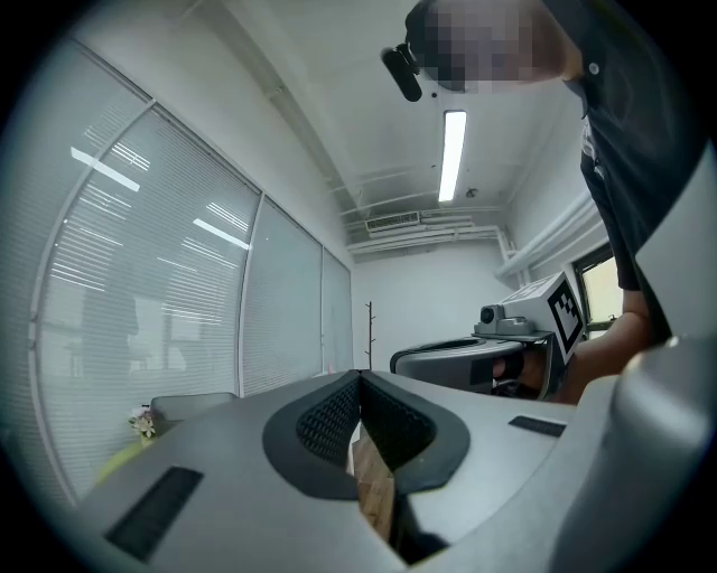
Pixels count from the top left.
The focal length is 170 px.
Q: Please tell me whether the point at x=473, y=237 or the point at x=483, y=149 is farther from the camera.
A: That would be the point at x=473, y=237.
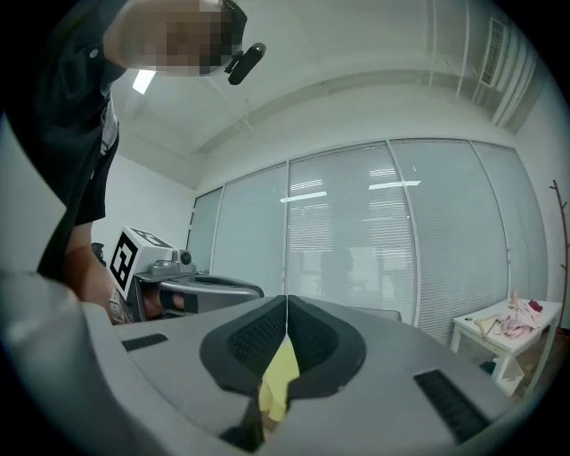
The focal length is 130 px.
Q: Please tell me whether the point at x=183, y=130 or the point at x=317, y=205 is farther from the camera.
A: That would be the point at x=183, y=130.
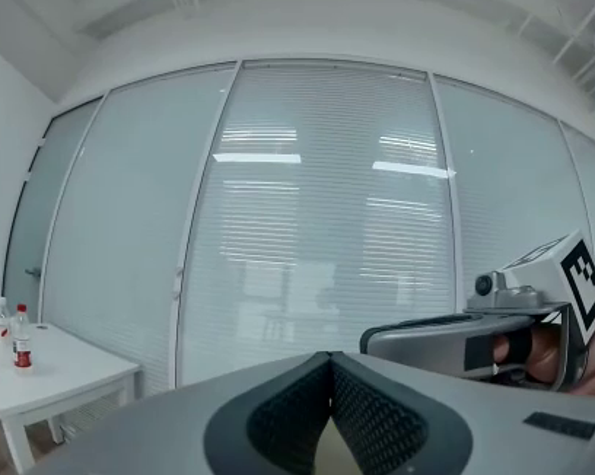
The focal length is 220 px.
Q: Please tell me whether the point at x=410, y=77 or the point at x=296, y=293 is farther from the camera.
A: That would be the point at x=410, y=77.
